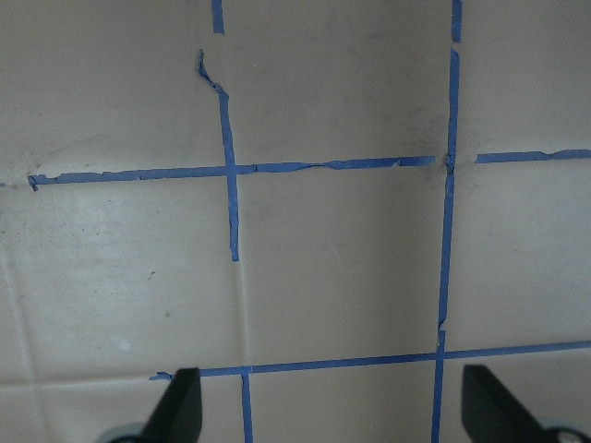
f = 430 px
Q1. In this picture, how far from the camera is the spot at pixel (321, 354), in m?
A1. around 0.509 metres

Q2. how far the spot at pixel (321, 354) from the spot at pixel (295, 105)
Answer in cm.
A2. around 28.9 centimetres

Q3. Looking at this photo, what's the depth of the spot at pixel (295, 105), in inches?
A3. around 17.2 inches

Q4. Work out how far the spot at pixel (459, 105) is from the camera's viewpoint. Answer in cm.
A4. around 44.8 centimetres

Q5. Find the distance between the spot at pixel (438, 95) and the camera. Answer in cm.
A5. around 44.4 centimetres

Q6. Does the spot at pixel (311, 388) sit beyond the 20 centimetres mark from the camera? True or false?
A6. true

